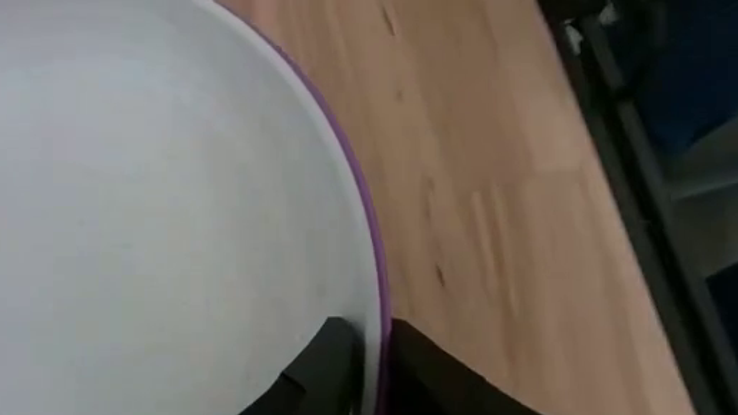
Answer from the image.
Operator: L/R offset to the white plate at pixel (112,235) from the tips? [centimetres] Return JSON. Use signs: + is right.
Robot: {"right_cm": -7.0}
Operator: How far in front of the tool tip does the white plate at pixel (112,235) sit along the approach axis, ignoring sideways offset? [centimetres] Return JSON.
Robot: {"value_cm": 3.8}
